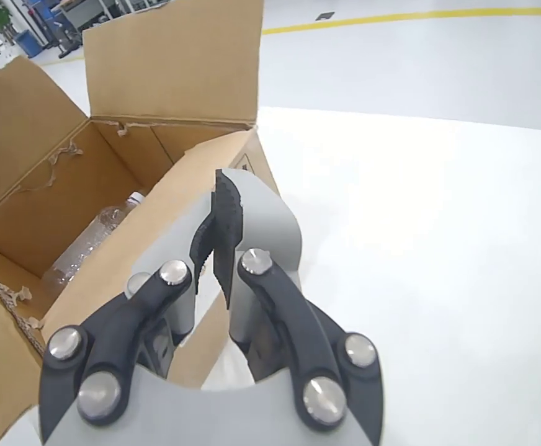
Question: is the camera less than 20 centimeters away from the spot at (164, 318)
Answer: yes

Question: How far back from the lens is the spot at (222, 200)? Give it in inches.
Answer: 4.5 inches

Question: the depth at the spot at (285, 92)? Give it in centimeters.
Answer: 171.9 centimeters

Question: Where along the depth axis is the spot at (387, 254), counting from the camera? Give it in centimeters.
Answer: 33.9 centimeters

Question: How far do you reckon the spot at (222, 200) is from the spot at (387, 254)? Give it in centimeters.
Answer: 26.8 centimeters

